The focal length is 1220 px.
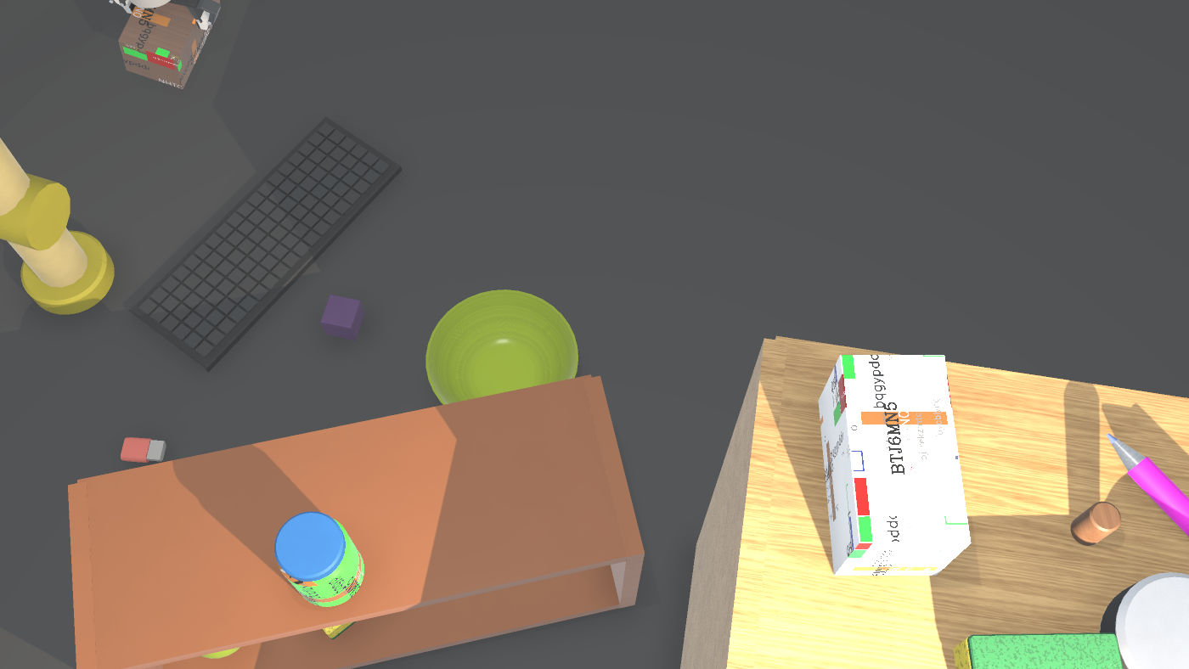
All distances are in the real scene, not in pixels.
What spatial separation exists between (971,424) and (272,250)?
0.958 meters

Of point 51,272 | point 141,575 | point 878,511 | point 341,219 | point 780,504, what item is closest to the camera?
point 878,511

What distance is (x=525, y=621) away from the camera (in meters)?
1.322

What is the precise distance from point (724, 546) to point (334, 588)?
356 mm

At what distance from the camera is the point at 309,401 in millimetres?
1447

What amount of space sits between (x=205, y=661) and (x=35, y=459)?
1.083 ft

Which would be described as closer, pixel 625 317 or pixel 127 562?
pixel 127 562

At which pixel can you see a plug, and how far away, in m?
[143, 450], 1.405 m

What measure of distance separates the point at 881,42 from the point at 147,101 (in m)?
1.004

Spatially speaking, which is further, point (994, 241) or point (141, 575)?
point (994, 241)

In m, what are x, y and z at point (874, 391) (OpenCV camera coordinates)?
(0.178, 0.036, 0.772)

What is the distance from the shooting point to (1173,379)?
1474mm

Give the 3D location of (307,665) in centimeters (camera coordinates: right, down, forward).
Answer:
(-30.7, 35.4, 130.0)

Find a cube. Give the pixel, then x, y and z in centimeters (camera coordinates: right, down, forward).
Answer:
(342,317), at (-30.1, -2.1, 145.3)

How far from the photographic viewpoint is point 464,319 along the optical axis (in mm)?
1459

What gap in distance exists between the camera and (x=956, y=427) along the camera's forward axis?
0.849 metres

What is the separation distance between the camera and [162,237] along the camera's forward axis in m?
1.540

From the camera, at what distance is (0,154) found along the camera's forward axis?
1259 mm

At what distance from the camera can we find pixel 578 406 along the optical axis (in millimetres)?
1213
